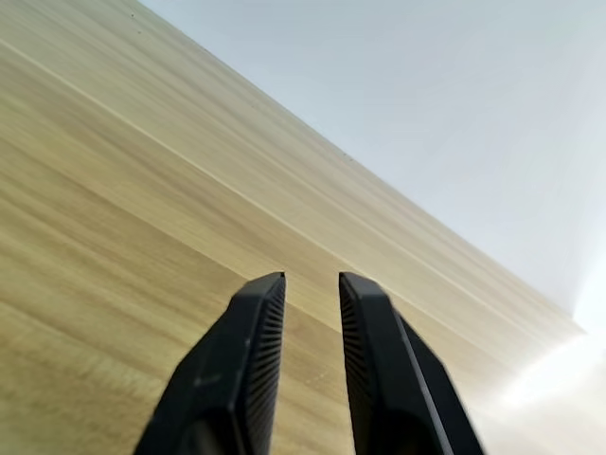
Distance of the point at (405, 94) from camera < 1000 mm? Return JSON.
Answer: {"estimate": true}
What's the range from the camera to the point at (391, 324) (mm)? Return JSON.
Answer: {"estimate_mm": 67}
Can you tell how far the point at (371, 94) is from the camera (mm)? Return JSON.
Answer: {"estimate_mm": 506}
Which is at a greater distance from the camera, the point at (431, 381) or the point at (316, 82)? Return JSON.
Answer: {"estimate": "point at (316, 82)"}
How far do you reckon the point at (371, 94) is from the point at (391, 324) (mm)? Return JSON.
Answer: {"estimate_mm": 531}
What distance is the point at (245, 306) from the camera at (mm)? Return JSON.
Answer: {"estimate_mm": 72}
